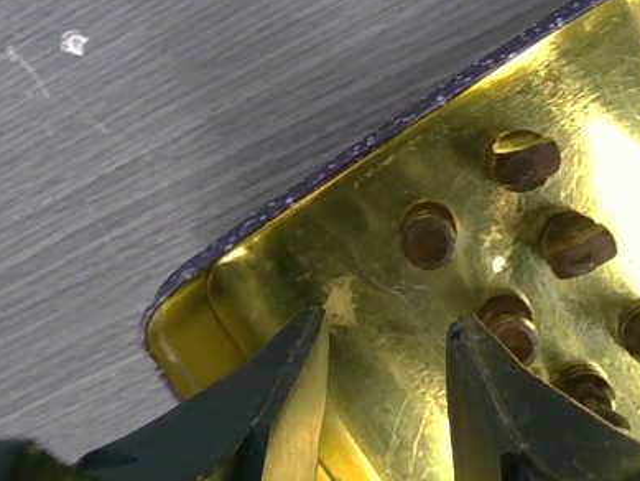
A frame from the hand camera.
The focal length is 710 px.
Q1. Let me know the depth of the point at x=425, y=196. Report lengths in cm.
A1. roughly 20.4 cm

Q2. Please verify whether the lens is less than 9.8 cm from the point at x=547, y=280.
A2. no

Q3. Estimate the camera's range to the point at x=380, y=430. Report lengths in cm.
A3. roughly 21.8 cm

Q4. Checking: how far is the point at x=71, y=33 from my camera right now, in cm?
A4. roughly 21.9 cm

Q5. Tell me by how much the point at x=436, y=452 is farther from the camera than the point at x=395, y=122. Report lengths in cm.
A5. roughly 5.8 cm

